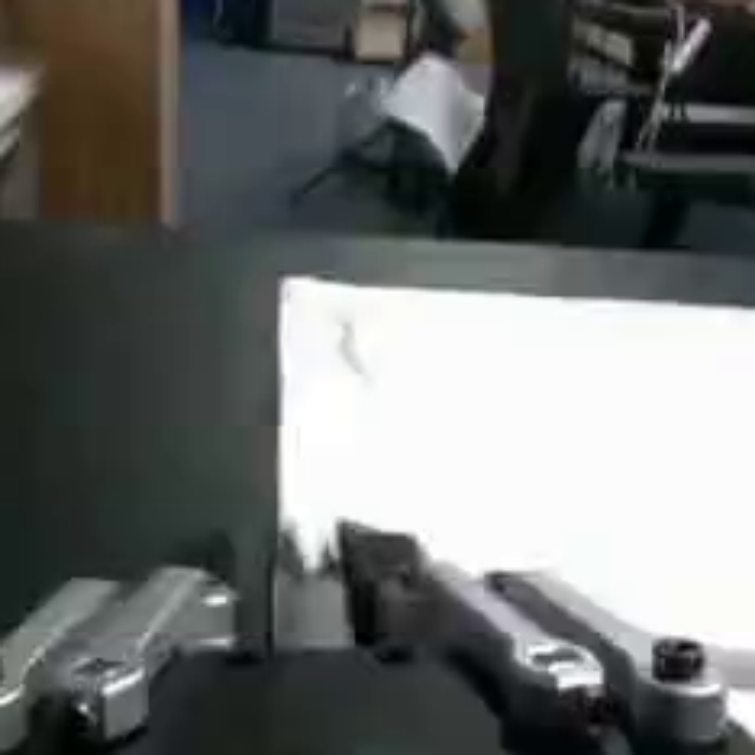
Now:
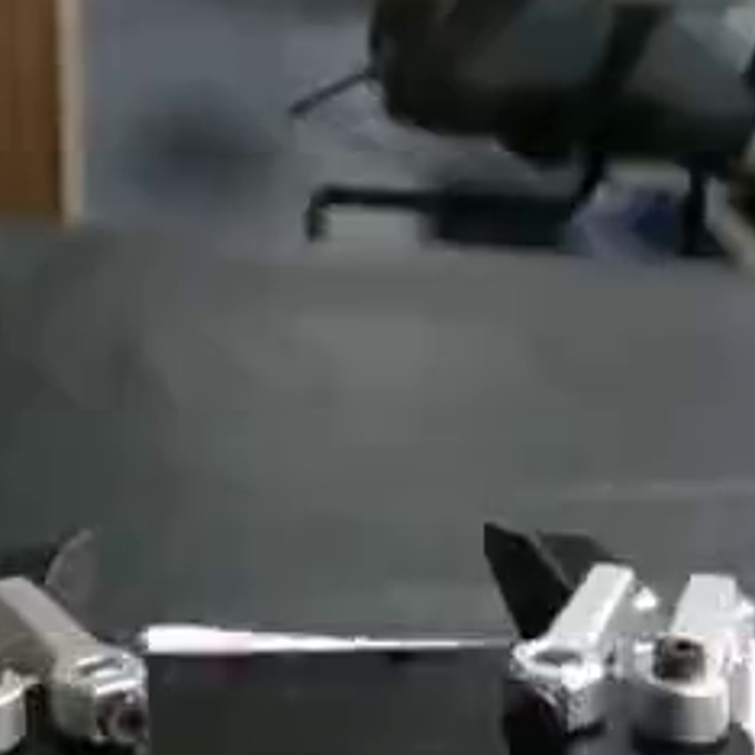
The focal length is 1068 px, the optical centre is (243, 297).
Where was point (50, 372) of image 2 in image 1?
[159, 287]
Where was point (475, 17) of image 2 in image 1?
[532, 205]
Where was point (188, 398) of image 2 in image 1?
[259, 300]
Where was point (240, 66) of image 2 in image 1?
hidden
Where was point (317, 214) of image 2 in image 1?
hidden
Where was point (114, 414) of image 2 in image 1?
[205, 305]
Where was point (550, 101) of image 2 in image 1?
hidden
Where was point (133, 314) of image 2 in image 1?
[220, 264]
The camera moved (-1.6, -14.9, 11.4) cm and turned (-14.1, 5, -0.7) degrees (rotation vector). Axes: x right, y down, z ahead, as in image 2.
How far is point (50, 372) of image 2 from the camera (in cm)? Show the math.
Match in image 1: (159, 287)
Lens distortion: small
Without the rotation = (159, 287) rotated by (14.1, -5, 0.7) degrees = (61, 15)
Disparity in y = 15 - 372 = -357 px
Pixels from centre = 15 - 297 = -282 px
Depth = (focal length × move down - pixels from centre × move ahead) / disparity = (1068 × (-14.9) - (-282) × 11.4) / (-357) = (-15913.2 - (-3214.8)) / (-357) = -12698.4 / (-357) = 35.6 cm
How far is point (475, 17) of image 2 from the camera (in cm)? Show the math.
Match in image 1: (532, 205)
Lens distortion: small
Without the rotation = (532, 205) rotated by (14.1, -5, 0.7) degrees = (449, -63)
Disparity in y = -63 - 17 = -80 px
Pixels from centre = -63 - 297 = -360 px
Depth = (focal length × move down - pixels from centre × move ahead) / disparity = (1068 × (-14.9) - (-360) × 11.4) / (-80) = (-15913.2 - (-4104)) / (-80) = -11809.2 / (-80) = 147.6 cm
